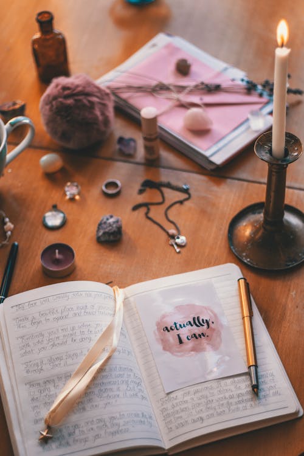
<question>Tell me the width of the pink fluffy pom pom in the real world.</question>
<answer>3.5 in</answer>
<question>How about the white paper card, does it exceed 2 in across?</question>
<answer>yes</answer>
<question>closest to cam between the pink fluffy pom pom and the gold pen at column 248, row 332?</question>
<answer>the gold pen</answer>
